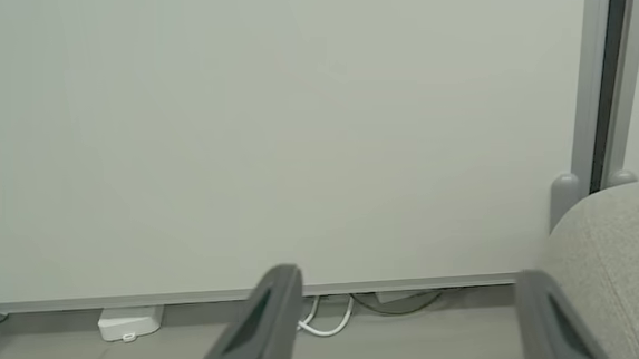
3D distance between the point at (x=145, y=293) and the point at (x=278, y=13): 498 mm
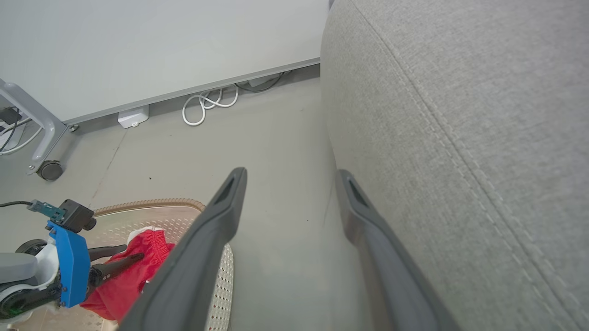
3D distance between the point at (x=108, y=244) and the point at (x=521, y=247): 563 mm
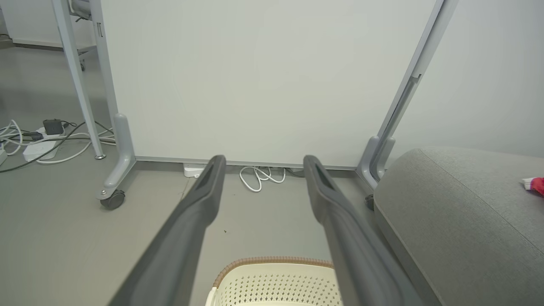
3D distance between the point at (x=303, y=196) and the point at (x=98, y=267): 662 mm
